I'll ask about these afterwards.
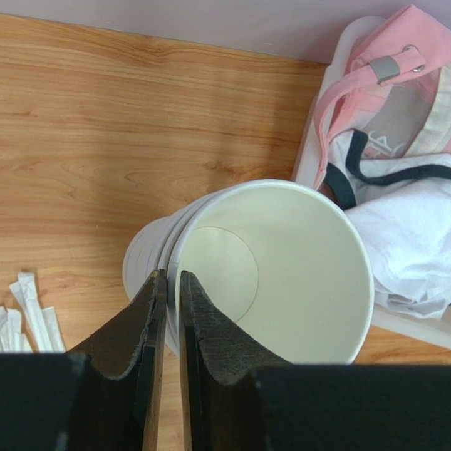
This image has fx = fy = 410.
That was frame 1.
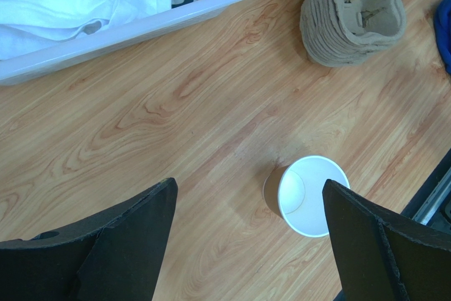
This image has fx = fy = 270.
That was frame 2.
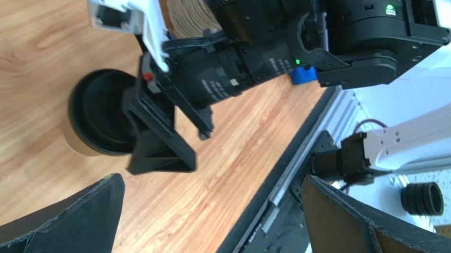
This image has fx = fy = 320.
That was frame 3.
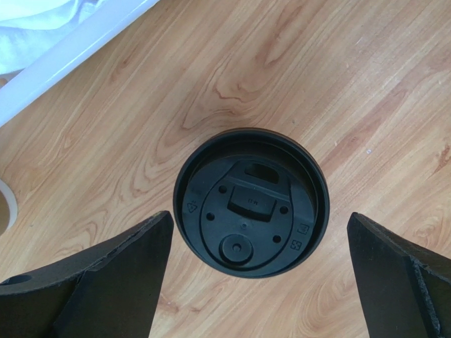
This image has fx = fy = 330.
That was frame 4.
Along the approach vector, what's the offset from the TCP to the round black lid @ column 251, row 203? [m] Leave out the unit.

0.020

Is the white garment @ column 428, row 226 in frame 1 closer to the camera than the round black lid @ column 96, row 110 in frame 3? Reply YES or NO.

NO

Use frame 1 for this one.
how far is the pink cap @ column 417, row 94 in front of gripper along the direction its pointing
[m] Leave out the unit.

0.277

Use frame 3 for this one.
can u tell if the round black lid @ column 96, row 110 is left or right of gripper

left

